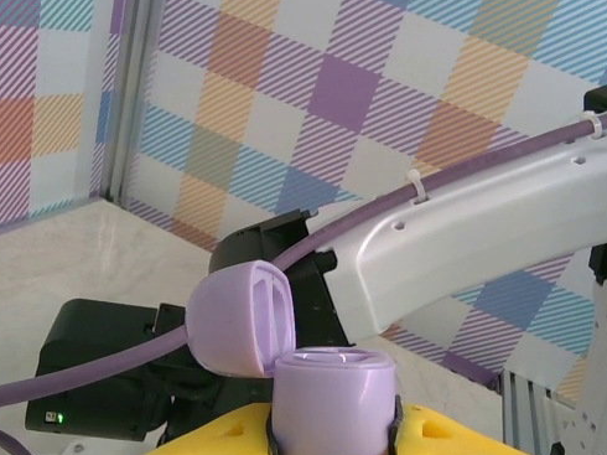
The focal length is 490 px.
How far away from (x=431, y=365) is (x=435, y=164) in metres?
0.294

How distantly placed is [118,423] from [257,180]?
0.588 m

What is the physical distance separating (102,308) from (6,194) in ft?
1.747

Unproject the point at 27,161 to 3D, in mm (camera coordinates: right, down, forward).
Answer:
(-386, -91, 707)

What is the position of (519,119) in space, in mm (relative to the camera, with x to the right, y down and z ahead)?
(291, -145, 643)

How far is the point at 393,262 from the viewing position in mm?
229

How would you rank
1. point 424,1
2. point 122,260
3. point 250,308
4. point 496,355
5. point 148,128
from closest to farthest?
1. point 250,308
2. point 424,1
3. point 122,260
4. point 496,355
5. point 148,128

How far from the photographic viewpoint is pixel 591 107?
268 mm

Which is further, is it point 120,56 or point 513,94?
point 120,56

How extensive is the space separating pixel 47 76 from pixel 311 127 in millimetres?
367

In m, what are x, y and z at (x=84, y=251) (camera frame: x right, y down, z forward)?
(-0.302, 0.033, 0.688)

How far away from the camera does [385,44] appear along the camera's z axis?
2.223 ft

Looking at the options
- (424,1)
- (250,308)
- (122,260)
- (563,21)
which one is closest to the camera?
(250,308)

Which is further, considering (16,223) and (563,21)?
(16,223)

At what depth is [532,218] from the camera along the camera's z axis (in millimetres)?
230

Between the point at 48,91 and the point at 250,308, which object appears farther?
the point at 48,91

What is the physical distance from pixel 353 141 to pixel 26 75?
0.443m

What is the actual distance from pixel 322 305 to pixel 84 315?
0.407 feet

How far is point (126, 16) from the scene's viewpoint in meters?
0.766

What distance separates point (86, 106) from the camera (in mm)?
772

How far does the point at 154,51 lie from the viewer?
2.635ft

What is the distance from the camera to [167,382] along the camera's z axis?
0.246m

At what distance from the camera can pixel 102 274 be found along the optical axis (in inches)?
25.73
